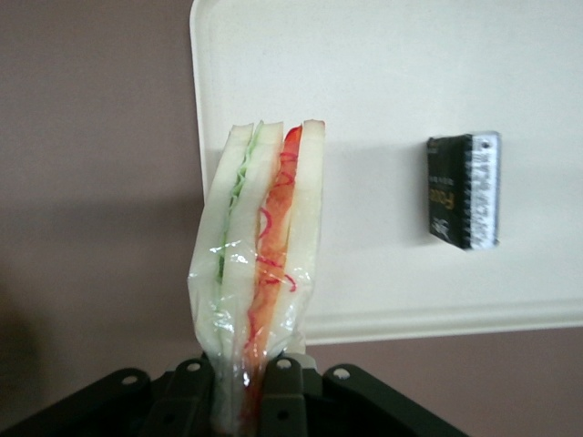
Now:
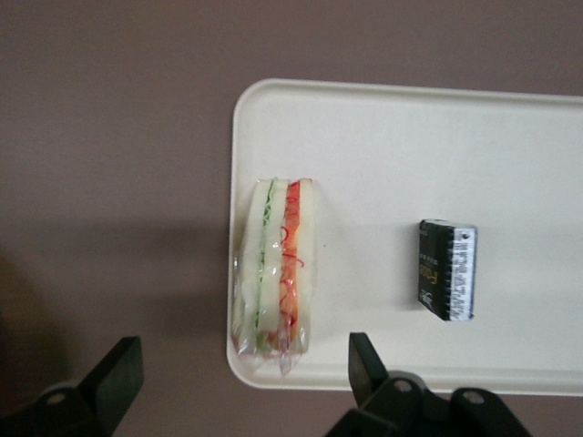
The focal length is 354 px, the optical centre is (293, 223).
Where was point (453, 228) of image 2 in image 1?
[470, 135]
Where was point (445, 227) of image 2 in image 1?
[461, 136]
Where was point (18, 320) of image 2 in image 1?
out of view
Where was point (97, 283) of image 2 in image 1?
[54, 246]
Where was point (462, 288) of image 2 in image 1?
[484, 209]
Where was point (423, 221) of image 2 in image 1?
[430, 139]
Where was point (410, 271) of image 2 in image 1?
[418, 200]
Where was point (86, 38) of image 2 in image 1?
out of view
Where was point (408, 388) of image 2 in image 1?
on the gripper
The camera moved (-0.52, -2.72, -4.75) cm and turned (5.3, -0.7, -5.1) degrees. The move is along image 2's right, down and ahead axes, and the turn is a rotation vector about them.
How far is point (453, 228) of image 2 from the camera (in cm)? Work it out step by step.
Same point in image 1: (470, 135)
Lens distortion: small
With the camera's turn undone = (470, 135) rotated by (-5.3, 0.7, 5.1) degrees = (478, 185)
Parallax in y = 185 - 228 = -43 px
Pixels from centre = 185 - 223 = -38 px
Depth = (focal length × move down - pixels from centre × move ahead) / parallax = (354 × (-2.72) - (-38) × (-4.75)) / (-43) = (-962.88 - 180.5) / (-43) = -1143.38 / (-43) = 26.6 cm
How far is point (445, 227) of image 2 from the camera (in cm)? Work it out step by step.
Same point in image 1: (461, 136)
Lens distortion: small
With the camera's turn undone = (461, 136) rotated by (-5.3, 0.7, 5.1) degrees = (469, 185)
Parallax in y = 185 - 227 = -42 px
Pixels from centre = 185 - 223 = -38 px
Depth = (focal length × move down - pixels from centre × move ahead) / parallax = (354 × (-2.72) - (-38) × (-4.75)) / (-42) = (-962.88 - 180.5) / (-42) = -1143.38 / (-42) = 27.2 cm
